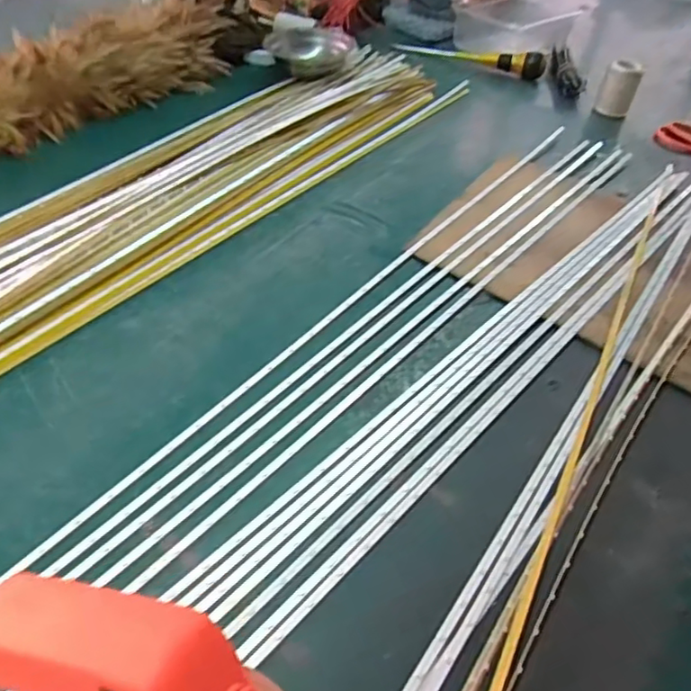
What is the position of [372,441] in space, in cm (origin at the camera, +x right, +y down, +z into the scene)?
(2.0, 7.1, 44.9)

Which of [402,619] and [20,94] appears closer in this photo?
[402,619]

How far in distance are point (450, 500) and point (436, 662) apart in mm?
107

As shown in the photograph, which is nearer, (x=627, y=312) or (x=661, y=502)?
(x=661, y=502)

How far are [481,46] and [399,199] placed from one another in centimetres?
52.0

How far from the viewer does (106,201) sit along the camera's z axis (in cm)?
60.8

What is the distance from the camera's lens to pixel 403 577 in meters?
0.38

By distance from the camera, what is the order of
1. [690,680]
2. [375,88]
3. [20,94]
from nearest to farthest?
[690,680] < [20,94] < [375,88]

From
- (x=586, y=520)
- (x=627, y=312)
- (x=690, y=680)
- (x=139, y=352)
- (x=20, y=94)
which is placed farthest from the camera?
(x=20, y=94)

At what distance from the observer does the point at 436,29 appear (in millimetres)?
1006

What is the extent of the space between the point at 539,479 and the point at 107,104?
25.93 inches

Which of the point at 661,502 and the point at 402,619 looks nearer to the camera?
the point at 402,619

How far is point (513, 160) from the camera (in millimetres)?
741

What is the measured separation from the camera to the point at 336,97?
0.78 metres

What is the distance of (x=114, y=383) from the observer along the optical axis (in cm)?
46.8

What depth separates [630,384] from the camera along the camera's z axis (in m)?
0.50

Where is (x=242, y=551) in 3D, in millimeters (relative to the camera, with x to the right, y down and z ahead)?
(-65, 129, 380)

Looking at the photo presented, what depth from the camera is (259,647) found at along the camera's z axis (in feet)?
1.12

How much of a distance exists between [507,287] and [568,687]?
0.34 metres

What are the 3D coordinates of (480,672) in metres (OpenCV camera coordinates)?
(0.076, 0.185, 0.343)

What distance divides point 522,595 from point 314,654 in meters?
0.13

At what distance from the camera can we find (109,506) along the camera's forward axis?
0.40 metres

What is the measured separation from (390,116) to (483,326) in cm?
40.5
